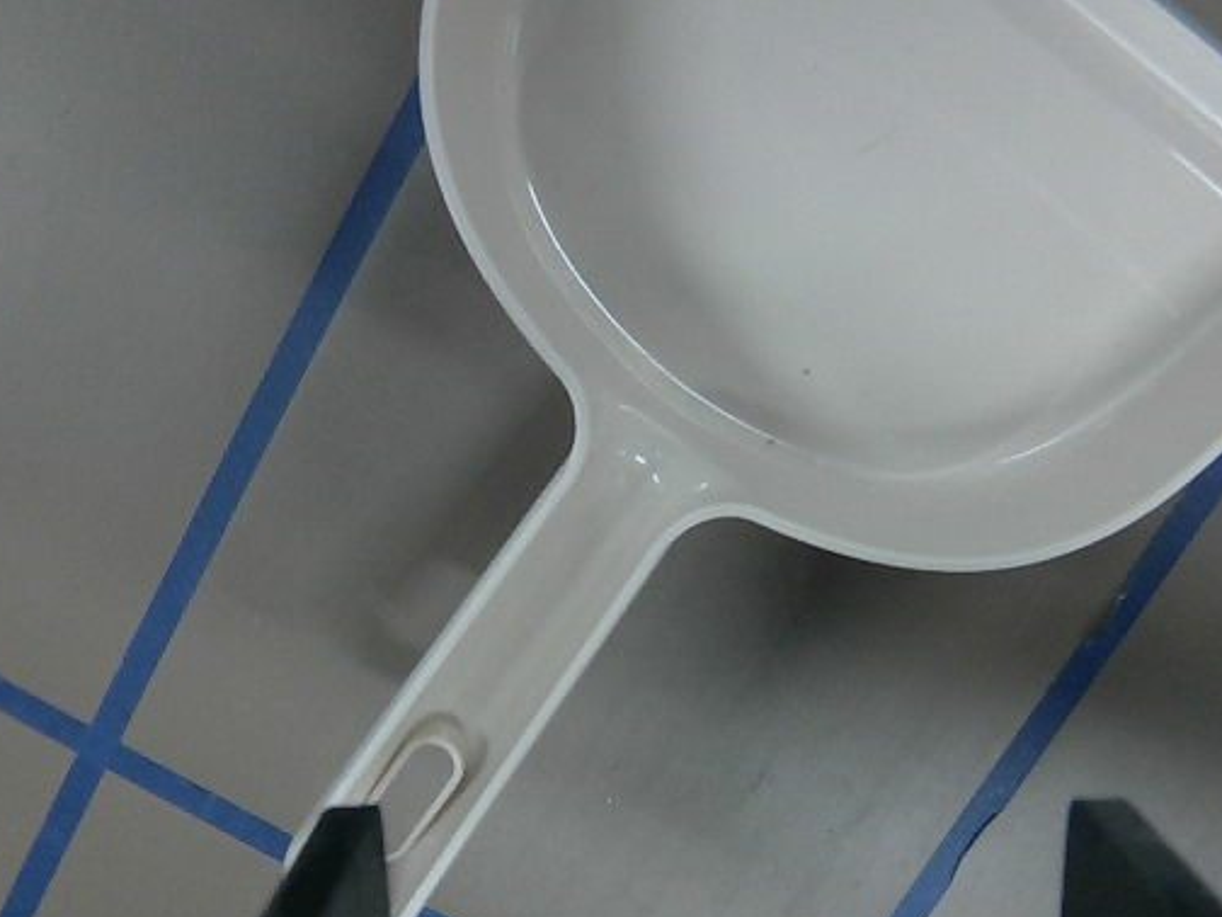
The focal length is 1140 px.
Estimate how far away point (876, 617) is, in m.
0.33
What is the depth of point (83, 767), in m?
0.34
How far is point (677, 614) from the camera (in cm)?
32.6
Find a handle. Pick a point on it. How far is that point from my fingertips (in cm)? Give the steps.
Where the fingertips would meet: pixel (724, 813), depth ≈ 15.9 cm
Handle: pixel (529, 627), depth ≈ 25.2 cm
Ahead = object depth − fingertip depth = 25.2 − 15.9 = 9.3 cm
Right of the fingertips ≈ -3.7 cm
Down from the fingertips ≈ -1.9 cm
Total distance = √(ahead² + right² + down²) = √(9.3² + (-3.7)² + (-1.9)²) = 10.2 cm
